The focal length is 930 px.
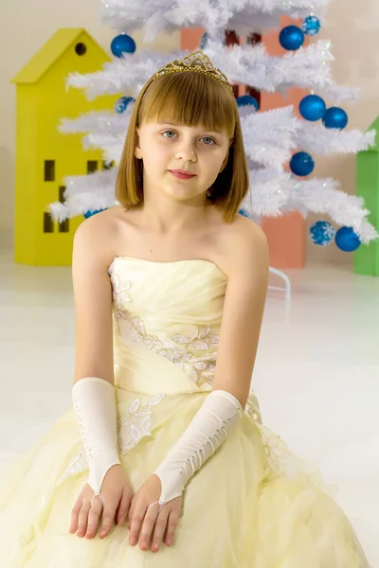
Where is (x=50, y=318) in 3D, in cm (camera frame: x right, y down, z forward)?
(-46, 11, 305)

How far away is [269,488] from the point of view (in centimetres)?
115

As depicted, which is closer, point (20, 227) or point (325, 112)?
point (325, 112)

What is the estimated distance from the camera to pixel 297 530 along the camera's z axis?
110 centimetres

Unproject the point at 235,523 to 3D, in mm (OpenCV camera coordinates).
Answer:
(53, 277, 1071)

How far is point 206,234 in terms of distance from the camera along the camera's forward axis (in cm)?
124

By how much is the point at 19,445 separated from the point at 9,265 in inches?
100

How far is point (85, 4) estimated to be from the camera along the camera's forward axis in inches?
191

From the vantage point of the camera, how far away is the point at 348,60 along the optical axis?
4.59m

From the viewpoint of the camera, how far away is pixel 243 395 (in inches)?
46.5

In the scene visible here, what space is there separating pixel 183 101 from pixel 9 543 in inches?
23.3

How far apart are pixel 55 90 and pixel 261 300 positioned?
3.25 metres

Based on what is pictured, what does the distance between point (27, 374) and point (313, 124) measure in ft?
5.39

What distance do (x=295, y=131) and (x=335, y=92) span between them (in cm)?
29

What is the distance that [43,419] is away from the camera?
199 centimetres

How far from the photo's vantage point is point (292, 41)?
11.3 ft

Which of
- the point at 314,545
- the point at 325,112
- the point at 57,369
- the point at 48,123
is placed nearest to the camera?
the point at 314,545

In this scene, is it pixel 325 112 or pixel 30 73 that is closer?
pixel 325 112

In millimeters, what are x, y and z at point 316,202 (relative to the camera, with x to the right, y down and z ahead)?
(463, -297, 3371)

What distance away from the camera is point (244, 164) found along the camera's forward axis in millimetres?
1280

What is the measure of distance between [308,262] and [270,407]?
2.69 meters

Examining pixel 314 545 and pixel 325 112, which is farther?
pixel 325 112

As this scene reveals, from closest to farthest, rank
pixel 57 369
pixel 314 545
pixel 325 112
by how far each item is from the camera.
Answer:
pixel 314 545
pixel 57 369
pixel 325 112
